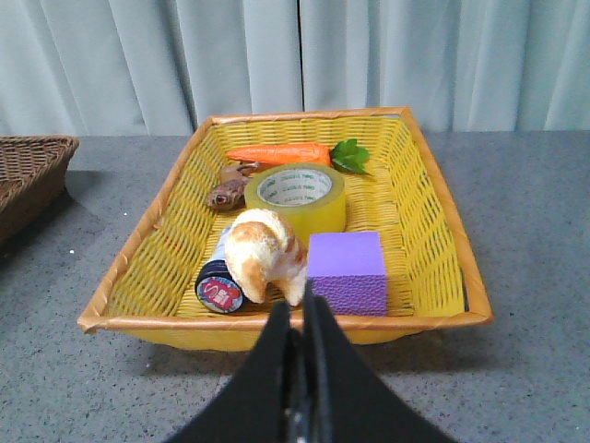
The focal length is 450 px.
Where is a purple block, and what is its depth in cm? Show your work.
Position in the image: (346, 269)
Edges: (308, 274), (385, 274)
Apparent size = 385 - 308 = 77 px
Physical size ≈ 5.8 cm
Distance from the camera = focal length × physical size / apparent size = 450 × 5.8 / 77 = 33.9 cm
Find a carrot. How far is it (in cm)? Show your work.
Position in the image: (281, 153)
Edges: (228, 157), (329, 153)
Apparent size = √((329 - 228)² + (157 - 153)²) = 101 px
Physical size ≈ 13.6 cm
Distance from the camera = focal length × physical size / apparent size = 450 × 13.6 / 101 = 60.6 cm
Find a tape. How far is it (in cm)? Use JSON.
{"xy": [295, 196], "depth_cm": 52.6}
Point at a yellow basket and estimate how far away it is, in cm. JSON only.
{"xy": [429, 250], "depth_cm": 41.4}
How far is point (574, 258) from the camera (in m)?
0.45
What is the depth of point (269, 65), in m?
0.71
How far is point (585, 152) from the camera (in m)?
0.65
